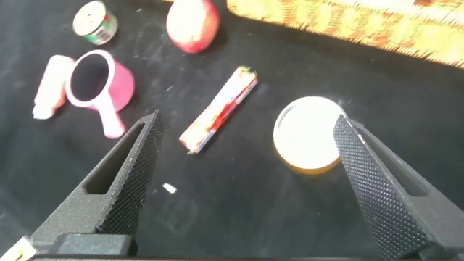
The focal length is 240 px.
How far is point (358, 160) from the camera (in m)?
0.102
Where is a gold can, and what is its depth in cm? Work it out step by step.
Position in the image: (310, 135)
Edge pixels: (302, 172), (313, 96)
Apparent span = sqrt((313 - 302)**2 + (172 - 96)**2) = 77 px
Real span ~ 6.4 cm
Distance = focal length * real span / apparent span = 240 * 6.4 / 77 = 19.9 cm
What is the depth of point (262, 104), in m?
0.306
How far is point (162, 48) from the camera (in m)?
0.384
